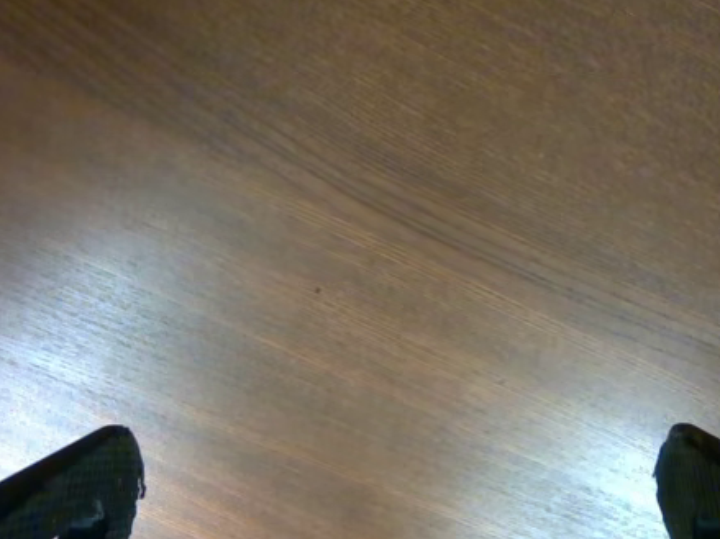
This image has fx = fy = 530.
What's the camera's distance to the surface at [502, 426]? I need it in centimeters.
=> 33.6 centimeters.
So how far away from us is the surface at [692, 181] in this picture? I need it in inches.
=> 10.5 inches.
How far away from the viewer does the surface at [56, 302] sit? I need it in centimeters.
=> 35.8 centimeters.
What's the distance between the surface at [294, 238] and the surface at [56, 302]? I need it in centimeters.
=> 16.6 centimeters.
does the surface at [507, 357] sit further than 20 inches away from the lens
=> No.
